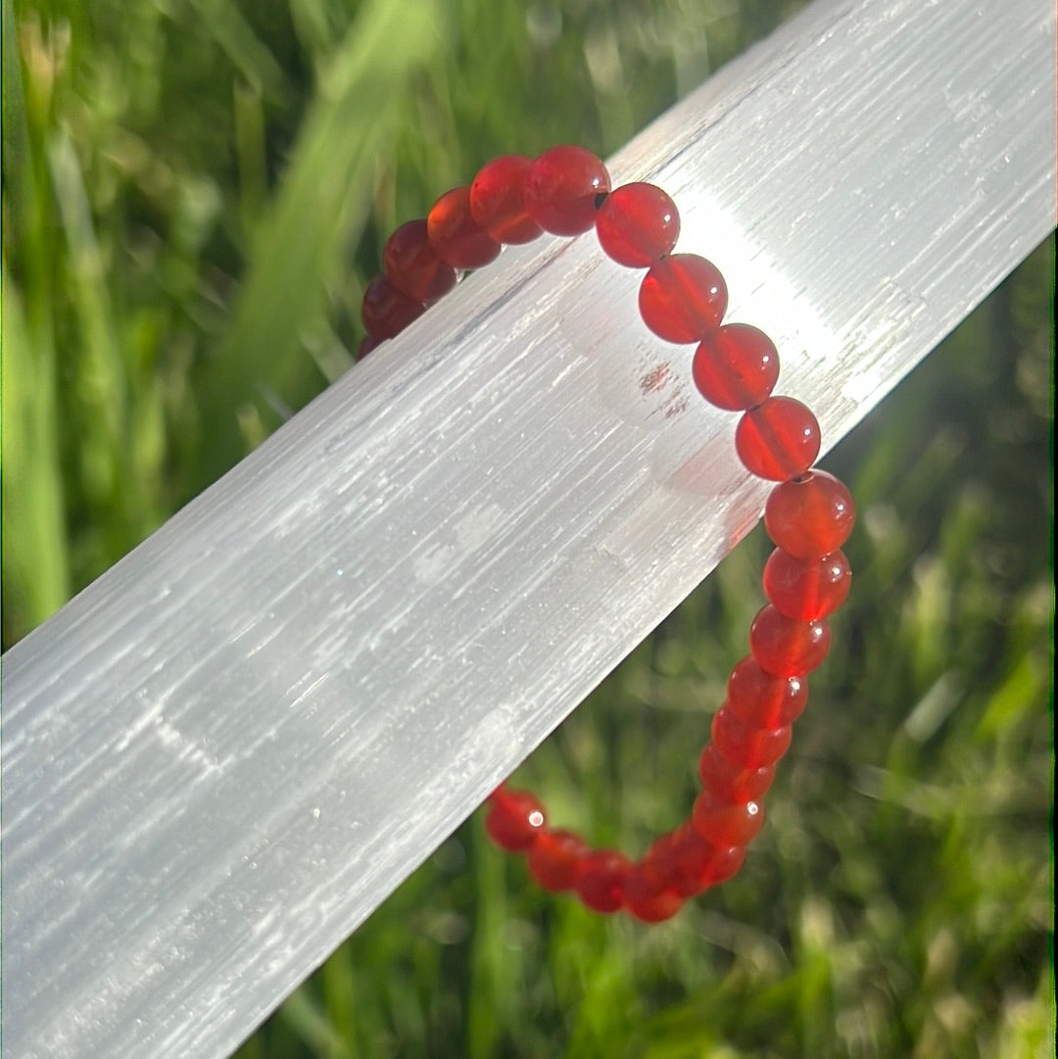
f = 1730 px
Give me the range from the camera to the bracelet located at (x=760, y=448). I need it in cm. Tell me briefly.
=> Estimated at 12.1 cm.
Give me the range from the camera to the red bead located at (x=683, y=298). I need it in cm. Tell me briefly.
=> Estimated at 11.9 cm.
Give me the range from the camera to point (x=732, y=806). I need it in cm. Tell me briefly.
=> Estimated at 14.3 cm.
